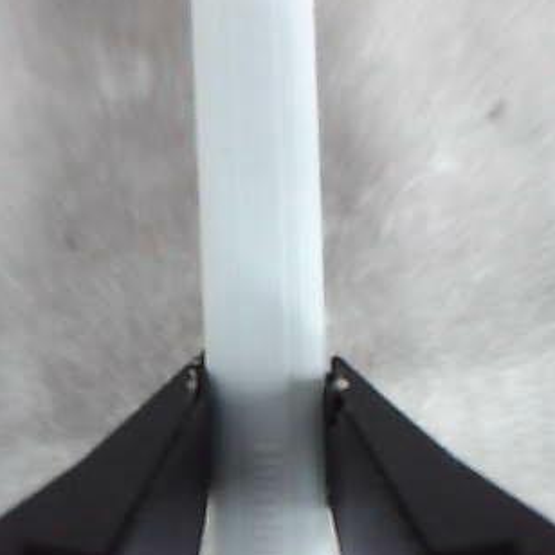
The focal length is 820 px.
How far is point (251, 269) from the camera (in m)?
0.117
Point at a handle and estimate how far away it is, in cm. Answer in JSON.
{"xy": [258, 186], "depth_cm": 11.7}
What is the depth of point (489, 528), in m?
0.080
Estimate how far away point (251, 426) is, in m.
0.118
